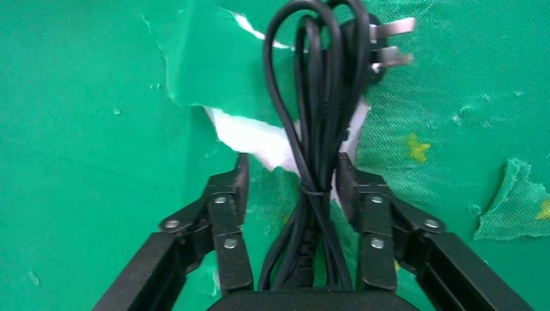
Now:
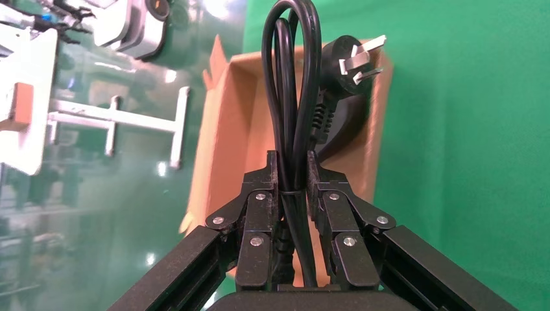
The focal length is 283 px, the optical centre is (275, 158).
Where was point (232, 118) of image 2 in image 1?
out of view
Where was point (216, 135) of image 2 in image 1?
out of view
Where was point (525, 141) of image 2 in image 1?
out of view
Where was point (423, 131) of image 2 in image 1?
out of view
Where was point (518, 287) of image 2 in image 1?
out of view
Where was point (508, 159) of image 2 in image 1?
out of view
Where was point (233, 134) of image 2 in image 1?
out of view
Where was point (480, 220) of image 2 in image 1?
out of view
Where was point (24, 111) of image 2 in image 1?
out of view
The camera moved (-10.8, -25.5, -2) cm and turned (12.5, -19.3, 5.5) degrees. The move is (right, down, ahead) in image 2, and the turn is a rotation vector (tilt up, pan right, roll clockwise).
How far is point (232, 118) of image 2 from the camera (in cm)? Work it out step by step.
Match in image 1: out of view, so can't triangulate
Depth ≈ 35.1 cm
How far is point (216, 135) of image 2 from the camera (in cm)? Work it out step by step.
Match in image 1: out of view, so can't triangulate
Depth ≈ 33.8 cm
